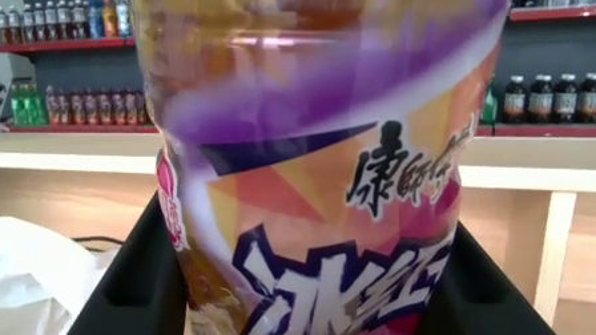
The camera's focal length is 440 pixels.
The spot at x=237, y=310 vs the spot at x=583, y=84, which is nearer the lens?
The spot at x=237, y=310.
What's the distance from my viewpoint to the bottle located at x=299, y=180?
Approx. 6.5 centimetres.
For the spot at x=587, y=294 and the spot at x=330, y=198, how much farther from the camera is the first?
Approx. 42.5 centimetres.
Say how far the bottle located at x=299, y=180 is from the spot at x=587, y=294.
Approx. 54.7 centimetres.
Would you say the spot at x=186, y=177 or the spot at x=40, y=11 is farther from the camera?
The spot at x=40, y=11.
